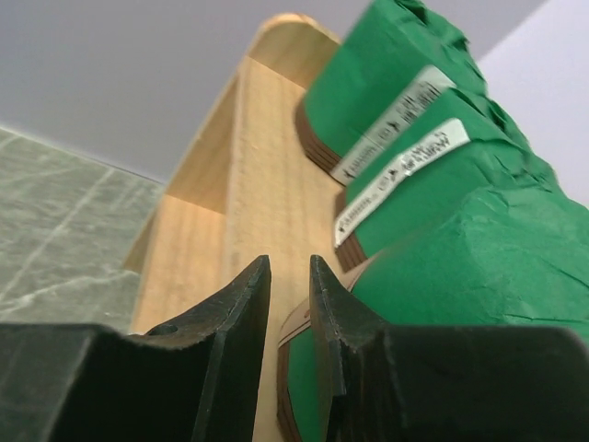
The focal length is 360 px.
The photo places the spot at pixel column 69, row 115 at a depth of 23.1in.
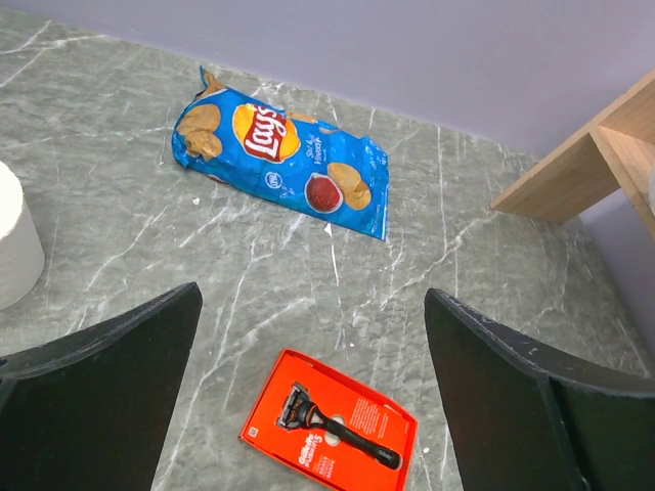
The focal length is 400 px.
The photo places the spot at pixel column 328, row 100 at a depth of 27.4in.
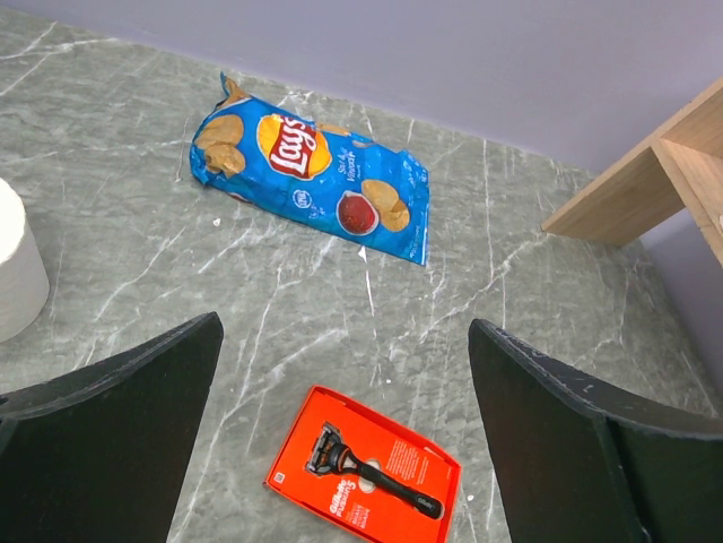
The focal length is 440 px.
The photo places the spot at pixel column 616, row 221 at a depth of 28.5in.
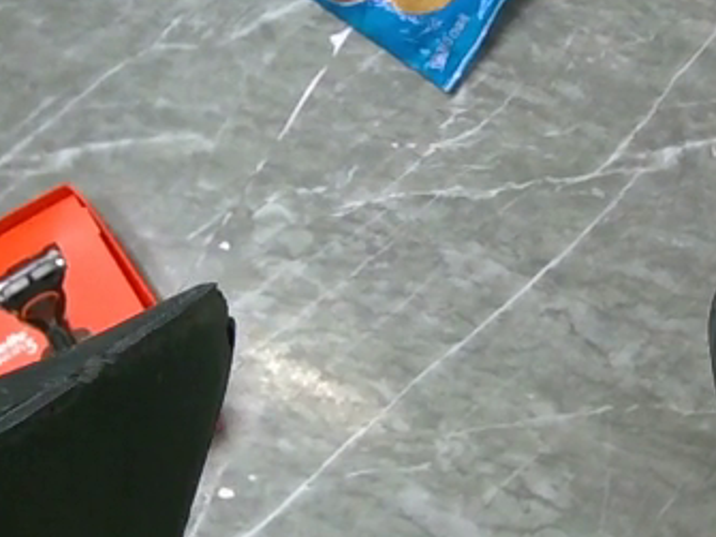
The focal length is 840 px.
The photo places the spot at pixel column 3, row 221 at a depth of 20.4in.
